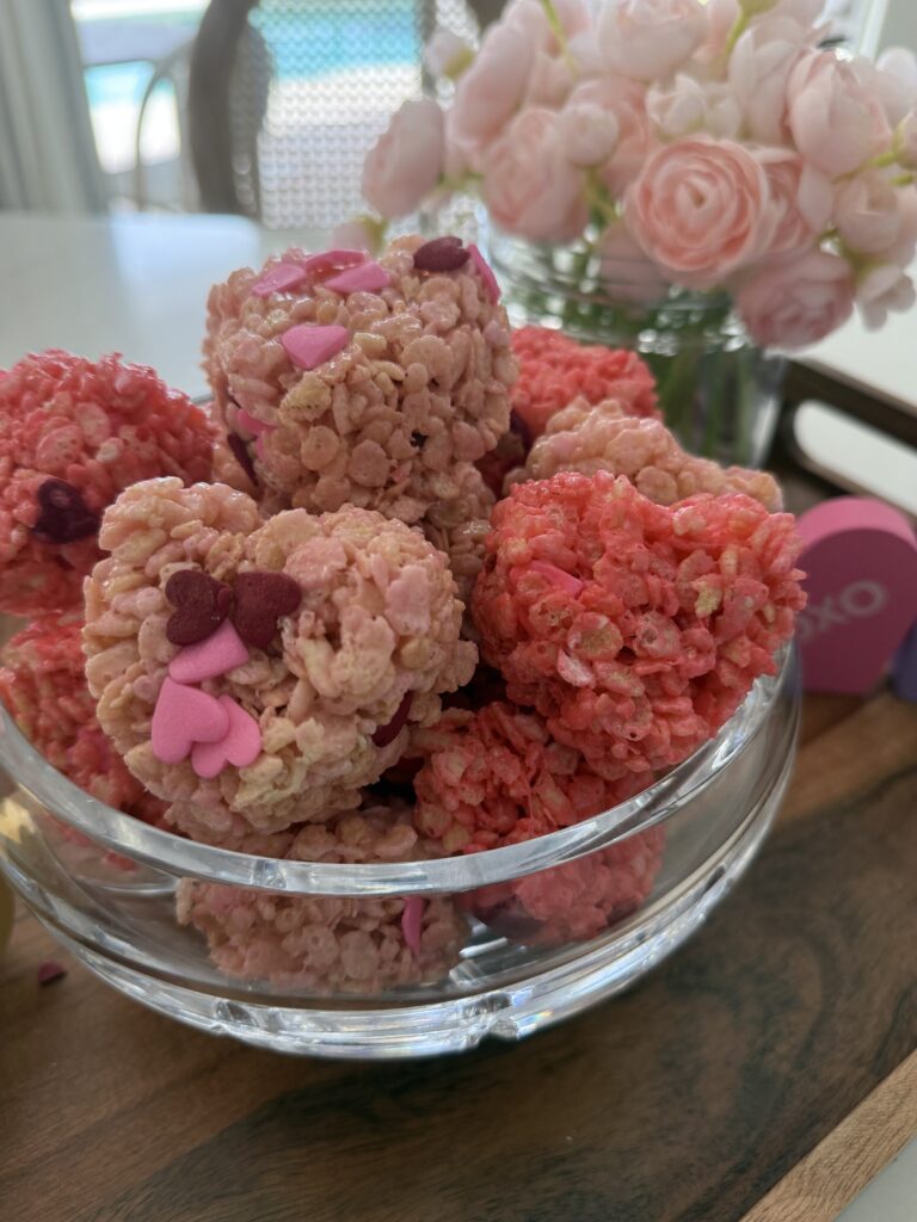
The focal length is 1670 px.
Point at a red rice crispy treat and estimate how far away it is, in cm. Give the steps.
Position in the image: (633, 613)
Opposite edges: (472, 606), (793, 618)
Size in the image = sqrt((793 - 472)**2 + (618 - 606)**2) = 321 px
Real size ~ 5.8 cm
Distance from the camera = focal length * real size / size in the image = 1670 * 5.8 / 321 = 30.2 cm
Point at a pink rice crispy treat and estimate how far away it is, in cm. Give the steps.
Position in the image: (305, 655)
Opposite edges: (88, 600), (459, 684)
Size in the image = sqrt((459 - 88)**2 + (684 - 600)**2) = 380 px
Real size ~ 6.6 cm
Distance from the camera = focal length * real size / size in the image = 1670 * 6.6 / 380 = 29.0 cm
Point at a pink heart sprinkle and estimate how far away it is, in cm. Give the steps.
Position in the image: (231, 745)
Opposite edges: (201, 776), (252, 716)
Size in the image = sqrt((252 - 201)**2 + (776 - 716)**2) = 79 px
Real size ~ 1.3 cm
Distance from the camera = focal length * real size / size in the image = 1670 * 1.3 / 79 = 27.5 cm
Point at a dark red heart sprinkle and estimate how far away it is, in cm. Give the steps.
Position in the image: (196, 605)
Opposite edges: (185, 645), (204, 573)
Size in the image = sqrt((204 - 185)**2 + (645 - 573)**2) = 74 px
Real size ~ 1.3 cm
Distance from the camera = focal length * real size / size in the image = 1670 * 1.3 / 74 = 29.3 cm
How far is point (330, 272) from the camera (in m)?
0.323
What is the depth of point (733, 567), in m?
0.302
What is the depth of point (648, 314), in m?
0.463
